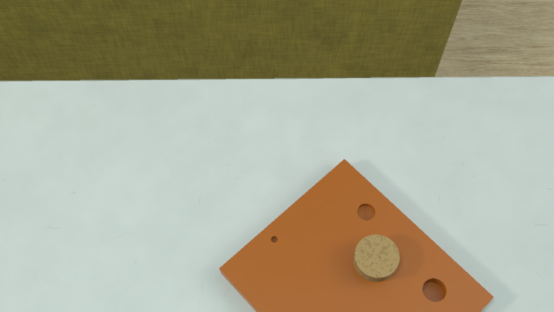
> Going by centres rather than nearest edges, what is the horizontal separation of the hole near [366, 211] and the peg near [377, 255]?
0.042 m
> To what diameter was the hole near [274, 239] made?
0.006 m
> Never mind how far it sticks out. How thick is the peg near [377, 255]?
0.036 m
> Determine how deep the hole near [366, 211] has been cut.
0.005 m
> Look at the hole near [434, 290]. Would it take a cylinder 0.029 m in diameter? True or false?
false
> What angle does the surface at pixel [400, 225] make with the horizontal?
0°
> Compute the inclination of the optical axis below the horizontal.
64°
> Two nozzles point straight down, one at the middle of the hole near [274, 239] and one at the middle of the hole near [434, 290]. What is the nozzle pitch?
0.134 m
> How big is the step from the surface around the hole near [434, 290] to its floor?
0.011 m
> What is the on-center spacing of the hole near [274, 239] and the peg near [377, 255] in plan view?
0.084 m
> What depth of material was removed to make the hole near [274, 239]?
0.004 m
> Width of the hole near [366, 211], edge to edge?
0.015 m
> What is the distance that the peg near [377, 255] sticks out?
0.013 m
